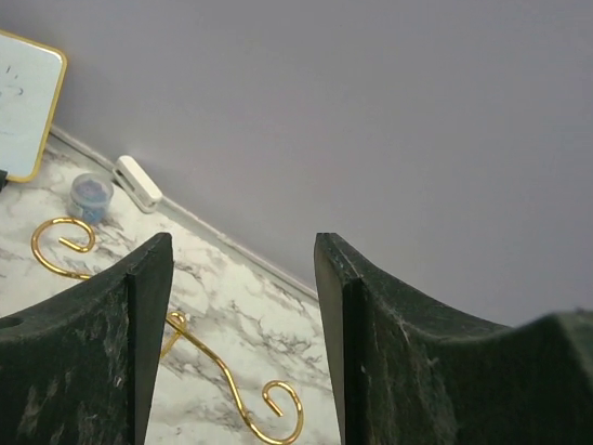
Does the small jar at (92, 190) measure narrower than 5.2 inches?
Answer: yes
left or right: which way must the small jar at (92, 190) shift to be centred horizontally in the frame?
Answer: right
